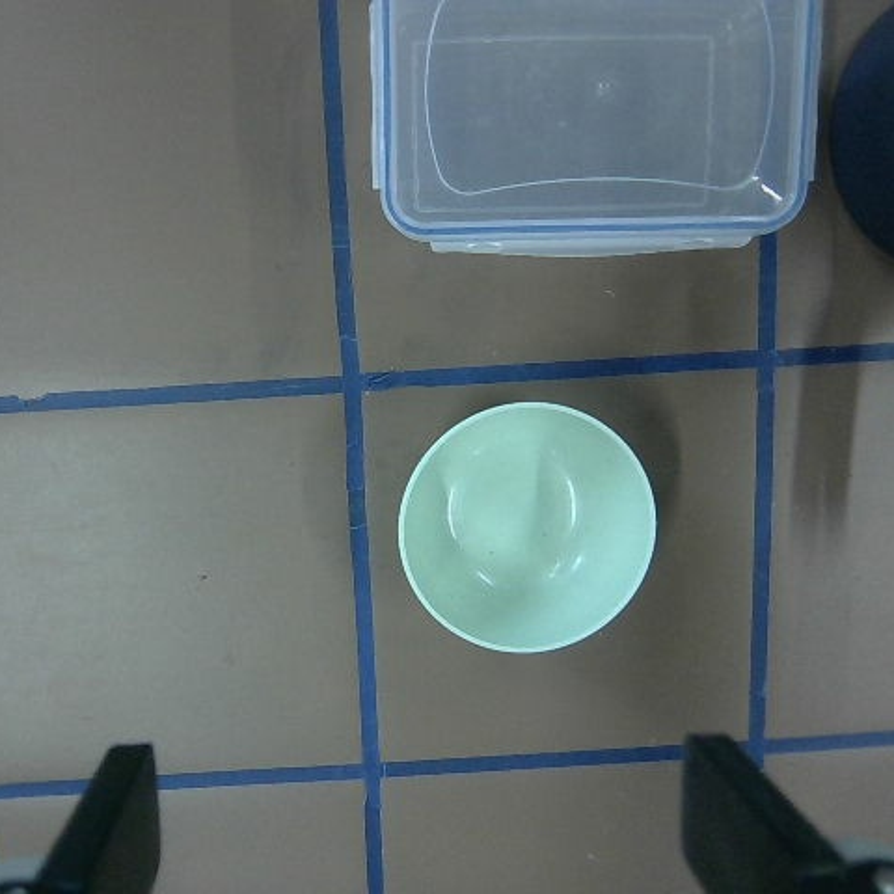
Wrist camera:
[request] Quick one: depth of the green bowl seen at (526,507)? Answer in inches.
[reply] Roughly 19.8 inches.
[request] aligned with the green bowl within 2 inches?
[reply] Nope.
